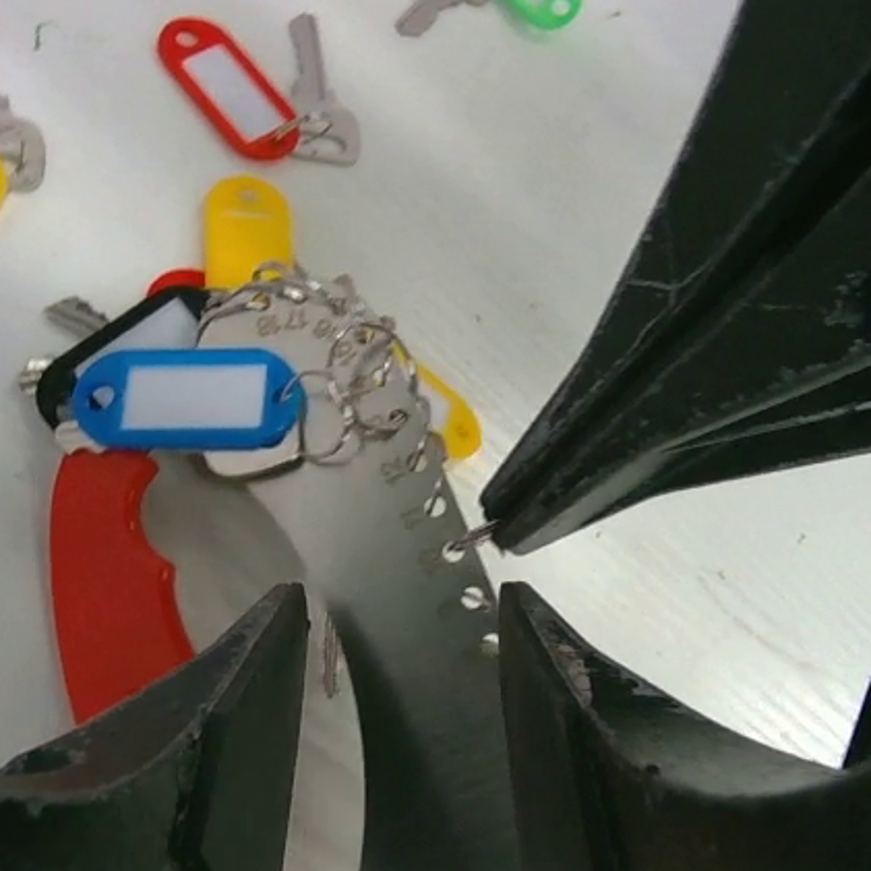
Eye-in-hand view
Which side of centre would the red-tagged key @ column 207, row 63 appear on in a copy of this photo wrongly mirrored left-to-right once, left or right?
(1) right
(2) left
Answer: 1
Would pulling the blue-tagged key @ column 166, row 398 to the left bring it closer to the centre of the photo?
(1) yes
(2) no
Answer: 2
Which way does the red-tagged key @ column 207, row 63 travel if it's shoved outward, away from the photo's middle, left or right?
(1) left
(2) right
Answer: 1
